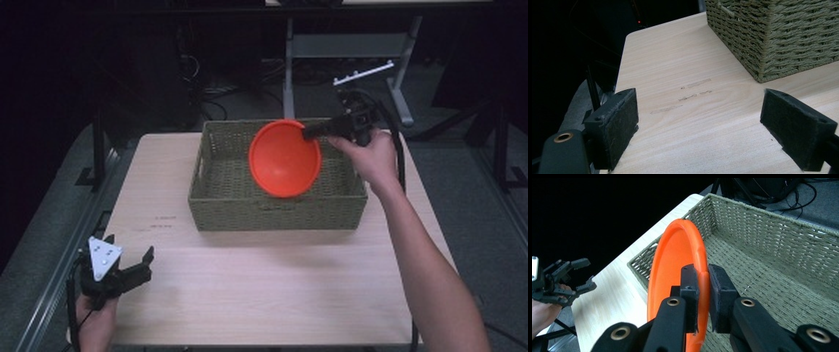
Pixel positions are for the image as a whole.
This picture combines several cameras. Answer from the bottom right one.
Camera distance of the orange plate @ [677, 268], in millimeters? 205 millimeters
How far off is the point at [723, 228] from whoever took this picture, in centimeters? 44.4 centimeters
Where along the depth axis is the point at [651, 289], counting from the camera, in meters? 0.230 meters
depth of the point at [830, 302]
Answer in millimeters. 278 millimeters
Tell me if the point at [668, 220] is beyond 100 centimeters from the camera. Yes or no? No
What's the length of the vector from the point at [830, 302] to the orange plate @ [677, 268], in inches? 11.2 inches
